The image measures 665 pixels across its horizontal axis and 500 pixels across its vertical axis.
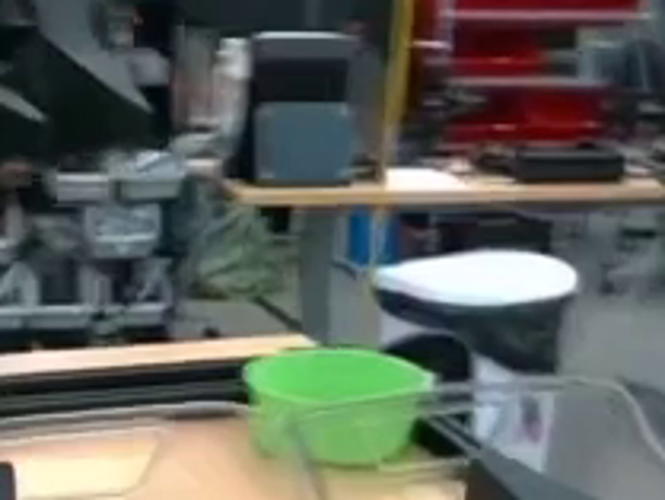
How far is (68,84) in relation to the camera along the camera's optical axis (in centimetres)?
31.0

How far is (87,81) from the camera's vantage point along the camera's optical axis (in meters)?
0.304

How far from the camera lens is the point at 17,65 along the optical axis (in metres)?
0.326

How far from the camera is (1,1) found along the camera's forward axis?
329 mm

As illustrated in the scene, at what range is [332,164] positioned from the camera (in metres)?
2.443

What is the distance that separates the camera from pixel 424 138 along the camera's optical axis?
3.017 meters

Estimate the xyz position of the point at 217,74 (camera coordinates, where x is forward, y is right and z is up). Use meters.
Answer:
(2.556, -0.293, 0.428)

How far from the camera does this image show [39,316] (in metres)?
2.267

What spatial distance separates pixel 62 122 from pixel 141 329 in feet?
7.104

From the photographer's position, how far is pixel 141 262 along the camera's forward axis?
7.875 ft

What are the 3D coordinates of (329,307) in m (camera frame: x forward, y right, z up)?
(3.044, -0.025, -0.170)

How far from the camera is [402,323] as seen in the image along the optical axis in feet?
7.589

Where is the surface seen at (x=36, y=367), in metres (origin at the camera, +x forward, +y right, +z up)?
(0.777, -0.233, -0.092)

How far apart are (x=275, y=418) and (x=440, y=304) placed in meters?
1.597
